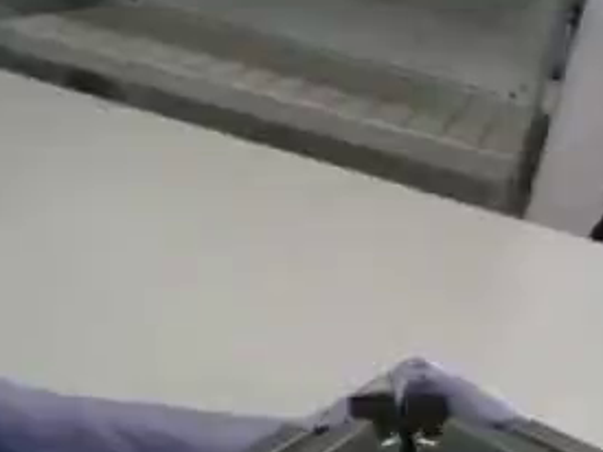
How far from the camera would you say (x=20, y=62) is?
4.526 ft

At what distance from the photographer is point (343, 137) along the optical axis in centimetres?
107.5

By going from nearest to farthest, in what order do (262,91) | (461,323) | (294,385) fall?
(294,385), (461,323), (262,91)

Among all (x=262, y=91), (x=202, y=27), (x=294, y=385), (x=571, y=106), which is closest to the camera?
(x=294, y=385)

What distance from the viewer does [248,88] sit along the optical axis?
113.0 centimetres

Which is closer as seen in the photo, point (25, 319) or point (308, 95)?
point (25, 319)

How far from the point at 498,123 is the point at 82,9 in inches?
32.70

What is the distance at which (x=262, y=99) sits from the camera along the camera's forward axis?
1117 millimetres

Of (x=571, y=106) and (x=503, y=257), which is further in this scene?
(x=571, y=106)

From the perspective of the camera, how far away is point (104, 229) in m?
0.498

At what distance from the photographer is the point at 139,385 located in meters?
0.355

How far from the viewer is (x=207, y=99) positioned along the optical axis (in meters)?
1.140

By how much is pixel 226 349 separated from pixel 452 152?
2.267 feet

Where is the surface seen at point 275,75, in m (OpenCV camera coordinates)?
(-0.040, -0.245, 1.215)

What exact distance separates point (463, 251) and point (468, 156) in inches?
19.17

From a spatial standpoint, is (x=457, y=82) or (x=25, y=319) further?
(x=457, y=82)

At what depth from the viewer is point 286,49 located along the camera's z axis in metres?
1.386

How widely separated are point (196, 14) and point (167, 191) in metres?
1.032

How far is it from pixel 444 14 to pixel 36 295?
107.9cm

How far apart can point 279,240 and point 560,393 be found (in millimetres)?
221

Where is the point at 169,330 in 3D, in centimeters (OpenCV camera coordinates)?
(-7.0, 5.6, 39.9)

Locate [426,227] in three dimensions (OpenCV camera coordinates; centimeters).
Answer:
(10.1, 0.1, 57.7)

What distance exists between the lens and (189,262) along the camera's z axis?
1.550ft
